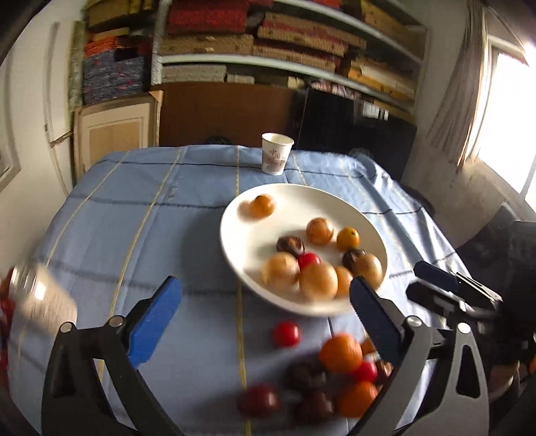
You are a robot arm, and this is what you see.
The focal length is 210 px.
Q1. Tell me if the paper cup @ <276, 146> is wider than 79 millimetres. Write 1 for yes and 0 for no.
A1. 0

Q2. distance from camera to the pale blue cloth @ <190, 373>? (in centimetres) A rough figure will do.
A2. 16 centimetres

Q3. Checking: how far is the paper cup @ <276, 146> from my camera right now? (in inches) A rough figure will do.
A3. 17 inches

